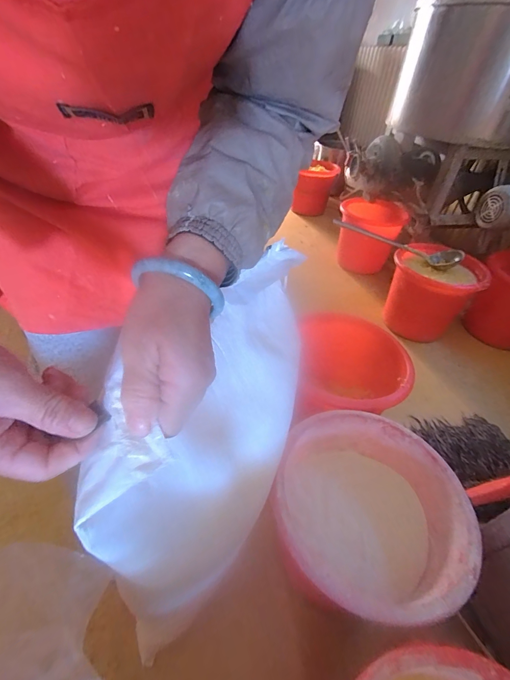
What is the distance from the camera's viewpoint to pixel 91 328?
0.453m

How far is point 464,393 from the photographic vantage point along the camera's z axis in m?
1.121

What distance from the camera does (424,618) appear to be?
429mm

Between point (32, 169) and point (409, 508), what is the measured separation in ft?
2.632

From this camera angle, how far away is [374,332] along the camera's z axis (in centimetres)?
88.3

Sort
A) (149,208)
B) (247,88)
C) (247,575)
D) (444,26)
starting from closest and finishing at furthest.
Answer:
1. (247,88)
2. (149,208)
3. (247,575)
4. (444,26)

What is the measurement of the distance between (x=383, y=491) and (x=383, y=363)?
32.6 centimetres

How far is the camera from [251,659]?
609mm

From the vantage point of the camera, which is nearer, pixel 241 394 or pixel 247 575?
pixel 241 394

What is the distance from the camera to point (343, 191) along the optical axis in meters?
1.980

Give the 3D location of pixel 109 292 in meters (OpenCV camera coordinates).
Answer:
(-0.207, -0.067, 0.457)

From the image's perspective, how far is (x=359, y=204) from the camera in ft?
5.351

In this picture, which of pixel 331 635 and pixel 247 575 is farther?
pixel 247 575

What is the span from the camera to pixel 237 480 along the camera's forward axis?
1.214 feet

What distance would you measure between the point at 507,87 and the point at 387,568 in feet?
4.853

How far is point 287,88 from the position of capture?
228 millimetres

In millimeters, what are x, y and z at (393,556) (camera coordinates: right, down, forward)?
(252, 393, 583)

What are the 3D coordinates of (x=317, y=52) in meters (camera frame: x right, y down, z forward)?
(0.040, -0.183, 0.208)

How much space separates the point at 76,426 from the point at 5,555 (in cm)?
21.5

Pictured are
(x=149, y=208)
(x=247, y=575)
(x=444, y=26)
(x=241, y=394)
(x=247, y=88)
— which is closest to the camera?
(x=247, y=88)

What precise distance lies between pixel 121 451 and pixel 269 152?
0.236 m

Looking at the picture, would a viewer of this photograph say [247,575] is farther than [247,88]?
Yes

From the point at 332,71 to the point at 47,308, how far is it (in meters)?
0.407
